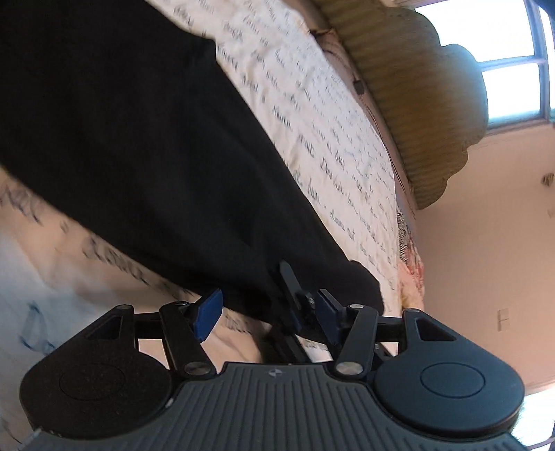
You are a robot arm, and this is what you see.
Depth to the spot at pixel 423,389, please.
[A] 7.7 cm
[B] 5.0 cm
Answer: B
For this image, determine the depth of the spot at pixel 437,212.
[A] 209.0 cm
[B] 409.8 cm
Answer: A
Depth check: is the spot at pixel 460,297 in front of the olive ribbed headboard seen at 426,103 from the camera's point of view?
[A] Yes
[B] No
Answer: B
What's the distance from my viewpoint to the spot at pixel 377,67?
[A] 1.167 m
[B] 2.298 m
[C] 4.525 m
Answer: A
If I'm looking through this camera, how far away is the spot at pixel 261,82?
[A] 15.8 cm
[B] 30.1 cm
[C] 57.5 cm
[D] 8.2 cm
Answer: B
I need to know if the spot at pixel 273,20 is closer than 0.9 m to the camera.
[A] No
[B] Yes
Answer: B
